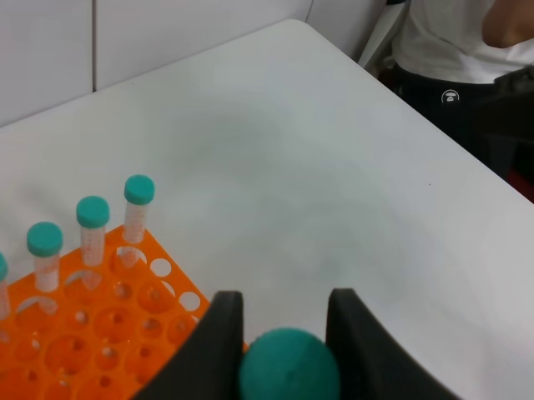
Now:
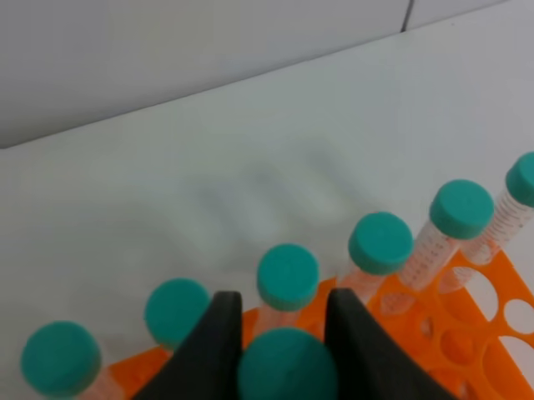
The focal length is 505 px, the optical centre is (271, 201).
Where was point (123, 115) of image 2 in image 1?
out of view
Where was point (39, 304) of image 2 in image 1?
out of view
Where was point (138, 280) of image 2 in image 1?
out of view
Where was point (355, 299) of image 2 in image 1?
on the gripper
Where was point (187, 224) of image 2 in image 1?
out of view
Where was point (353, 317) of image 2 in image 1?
on the gripper
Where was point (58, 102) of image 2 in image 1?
out of view
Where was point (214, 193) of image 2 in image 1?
out of view
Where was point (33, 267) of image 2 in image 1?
out of view
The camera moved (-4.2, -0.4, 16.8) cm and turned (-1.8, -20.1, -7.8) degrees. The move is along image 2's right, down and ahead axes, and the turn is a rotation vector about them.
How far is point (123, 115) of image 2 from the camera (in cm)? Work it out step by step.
Match in image 1: out of view, so can't triangulate
Depth by eye: about 39.8 cm
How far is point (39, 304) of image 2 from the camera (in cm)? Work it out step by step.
Match in image 1: out of view, so can't triangulate
Depth by eye: about 30.6 cm
